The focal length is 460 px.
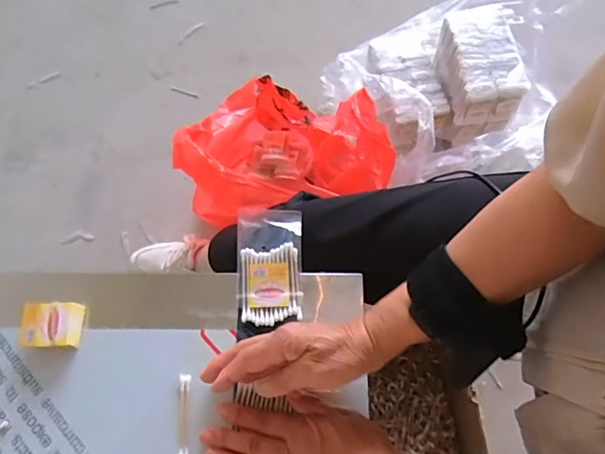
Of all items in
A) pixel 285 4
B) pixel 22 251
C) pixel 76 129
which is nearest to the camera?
pixel 22 251

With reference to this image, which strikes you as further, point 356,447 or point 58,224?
point 58,224

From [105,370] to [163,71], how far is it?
871 millimetres

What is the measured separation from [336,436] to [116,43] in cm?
111.7

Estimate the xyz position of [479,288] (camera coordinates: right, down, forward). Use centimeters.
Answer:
(12.9, 4.5, 33.4)

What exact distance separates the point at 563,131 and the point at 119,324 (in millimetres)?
411

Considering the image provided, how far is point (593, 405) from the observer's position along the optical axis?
29.2 cm

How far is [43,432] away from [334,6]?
1107mm

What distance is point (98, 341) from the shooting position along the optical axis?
1.460ft

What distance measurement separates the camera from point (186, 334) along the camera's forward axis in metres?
0.449

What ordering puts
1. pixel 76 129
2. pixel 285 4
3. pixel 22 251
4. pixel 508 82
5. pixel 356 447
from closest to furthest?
pixel 356 447 < pixel 508 82 < pixel 22 251 < pixel 76 129 < pixel 285 4

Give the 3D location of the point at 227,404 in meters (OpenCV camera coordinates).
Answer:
(-0.067, 0.160, 0.413)

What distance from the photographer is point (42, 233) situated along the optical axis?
3.130 feet

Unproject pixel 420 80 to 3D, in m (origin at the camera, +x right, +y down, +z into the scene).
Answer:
(0.235, -0.291, 0.909)

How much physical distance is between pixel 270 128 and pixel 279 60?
28.4 cm

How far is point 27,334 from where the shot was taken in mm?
427

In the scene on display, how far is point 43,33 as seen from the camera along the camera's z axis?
117.1 cm

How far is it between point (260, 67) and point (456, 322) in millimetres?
950

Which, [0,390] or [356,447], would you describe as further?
[0,390]

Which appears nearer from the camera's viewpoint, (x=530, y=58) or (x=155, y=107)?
(x=530, y=58)

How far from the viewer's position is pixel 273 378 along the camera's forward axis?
37.7 cm

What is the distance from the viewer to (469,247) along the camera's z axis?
1.102 ft

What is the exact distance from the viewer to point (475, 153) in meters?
0.743
